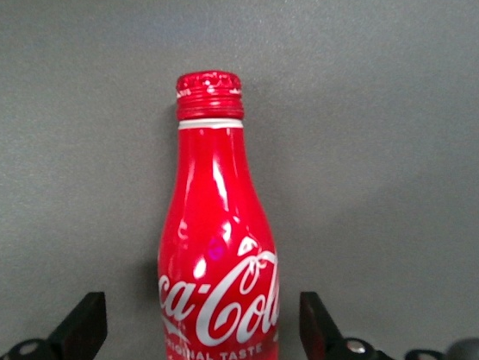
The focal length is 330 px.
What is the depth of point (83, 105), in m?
0.159
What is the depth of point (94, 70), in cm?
15.9
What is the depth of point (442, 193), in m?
0.182
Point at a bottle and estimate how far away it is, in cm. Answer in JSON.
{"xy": [218, 262], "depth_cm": 12.5}
